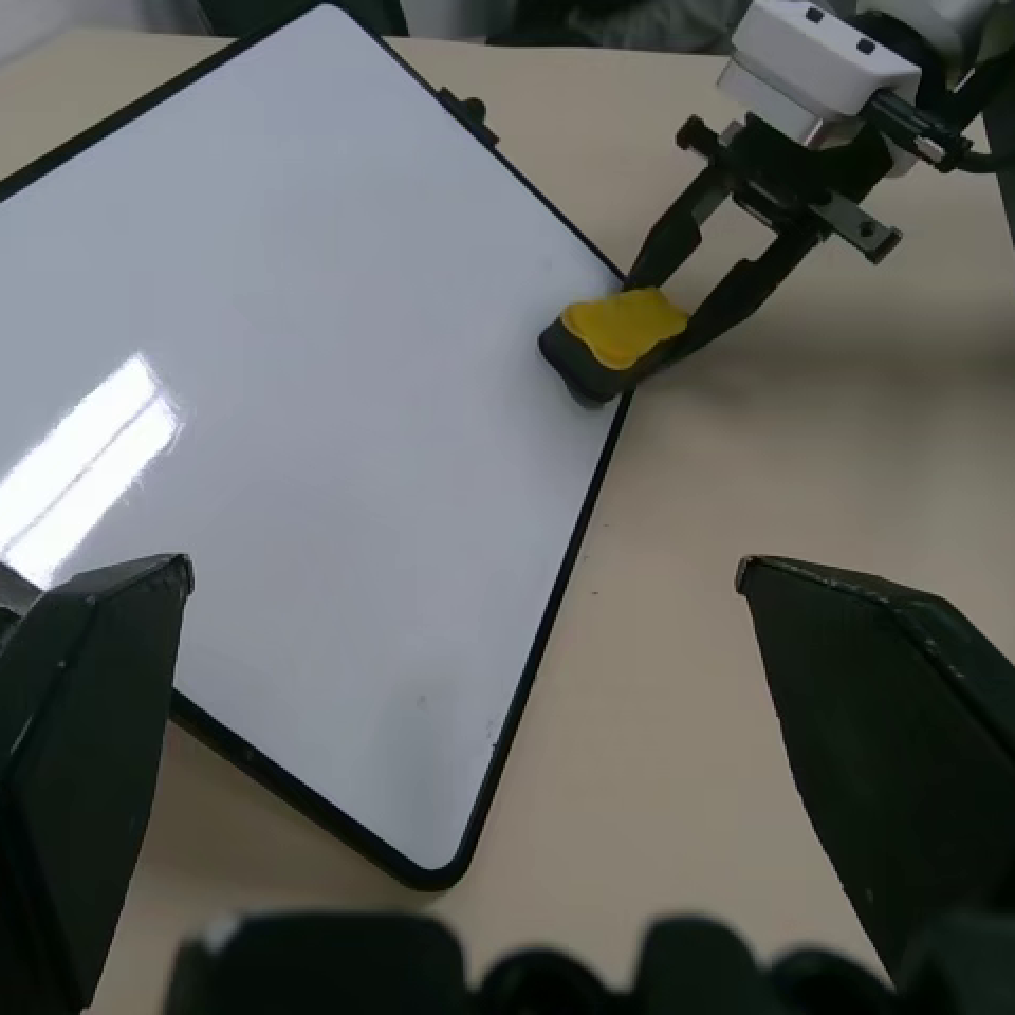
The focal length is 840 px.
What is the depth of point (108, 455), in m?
0.199
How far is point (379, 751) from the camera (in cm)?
20.7
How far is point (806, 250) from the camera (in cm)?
31.2
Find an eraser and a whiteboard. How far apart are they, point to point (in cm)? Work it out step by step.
Eraser: at (622, 341), depth ≈ 31.0 cm
Whiteboard: at (254, 404), depth ≈ 22.9 cm
Gap across the image ≈ 12.7 cm
Depth gap = 31.0 - 22.9 = 8.1 cm
Distance = sqrt(gap across the image^2 + depth gap^2) = sqrt(12.7^2 + 8.1^2) = 15.1 cm
